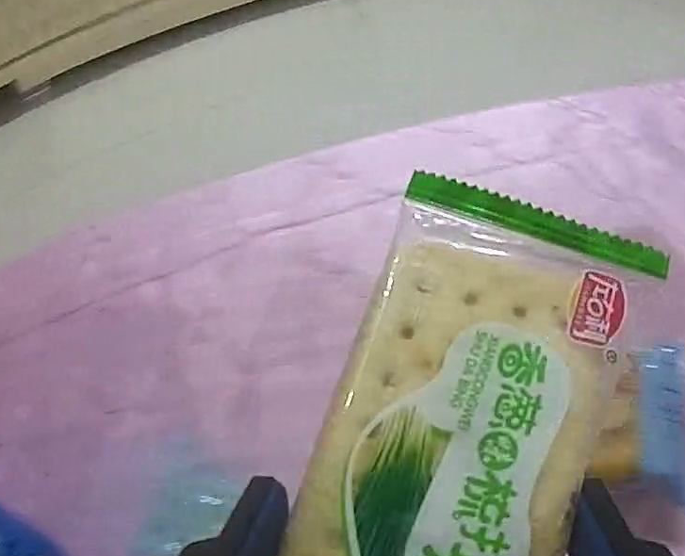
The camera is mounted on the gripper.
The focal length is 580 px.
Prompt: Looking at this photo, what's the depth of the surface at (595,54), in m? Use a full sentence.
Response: The surface at (595,54) has a depth from the camera of 1.031m.

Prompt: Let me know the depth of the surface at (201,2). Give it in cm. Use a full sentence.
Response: From where the picture was taken, the surface at (201,2) is about 125.6cm away.

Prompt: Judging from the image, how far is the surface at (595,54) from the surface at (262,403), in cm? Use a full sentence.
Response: Between the surface at (595,54) and the surface at (262,403), the distance is 110.1cm.

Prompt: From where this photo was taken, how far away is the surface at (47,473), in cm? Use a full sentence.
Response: Seen from the camera, the surface at (47,473) lies at a depth of 21.1cm.

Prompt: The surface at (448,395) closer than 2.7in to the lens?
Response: nope

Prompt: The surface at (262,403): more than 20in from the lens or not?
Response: nope

